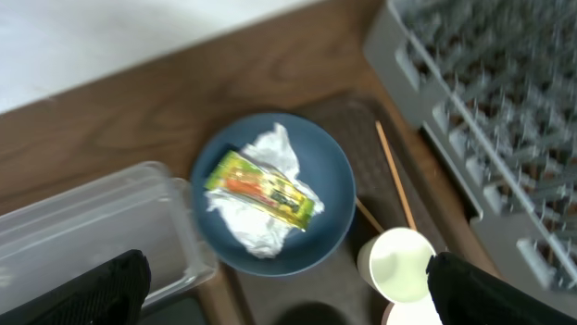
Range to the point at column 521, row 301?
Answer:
around 6.4cm
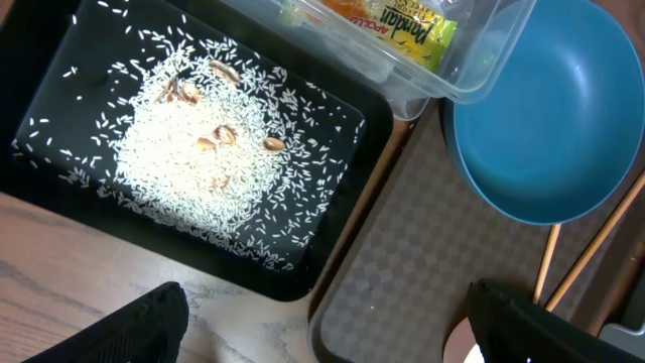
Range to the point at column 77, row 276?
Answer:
around 27.2cm
